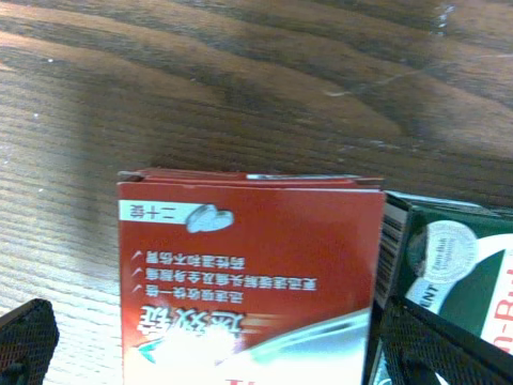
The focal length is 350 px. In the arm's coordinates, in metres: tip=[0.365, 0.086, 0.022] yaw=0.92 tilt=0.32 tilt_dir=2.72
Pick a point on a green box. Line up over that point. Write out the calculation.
Green box: at (465, 250)
Where the gripper would land: (206, 312)
Gap right in the picture ≈ 0.074 m
Gap up in the picture ≈ 0.017 m
Picture right, in the arm's axes = (cos(yaw), sin(yaw)) = (cos(0.92), sin(0.92)) = (0.606, 0.796)
Picture up, in the arm's axes = (-sin(yaw), cos(yaw)) = (-0.796, 0.606)
Move = gap right * picture right + gap up * picture up = 0.074 * (0.606, 0.796) + 0.017 * (-0.796, 0.606) = (0.031, 0.069) m
Goal = tip + move = (0.365, 0.086) + (0.031, 0.069) = (0.396, 0.155) m
Length of the move = sqrt(0.031^2 + 0.069^2) = 0.076 m
Lined up already (within 0.02 m)? 0.076 >= 0.02, so no
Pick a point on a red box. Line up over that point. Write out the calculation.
Red box: at (248, 247)
Where the gripper would land: (206, 312)
Gap right in the picture ≈ 0.010 m
Gap up in the picture ≈ 0.019 m
Picture right, in the arm's axes = (cos(yaw), sin(yaw)) = (cos(0.92), sin(0.92)) = (0.606, 0.796)
Picture up, in the arm's axes = (-sin(yaw), cos(yaw)) = (-0.796, 0.606)
Move = gap right * picture right + gap up * picture up = 0.010 * (0.606, 0.796) + 0.019 * (-0.796, 0.606) = (-0.009, 0.019) m
Goal = tip + move = (0.365, 0.086) + (-0.009, 0.019) = (0.356, 0.105) m
Length of the move = sqrt((-0.009)^2 + 0.019^2) = 0.021 m
Lined up already (within 0.02 m)? 0.021 >= 0.02, so no
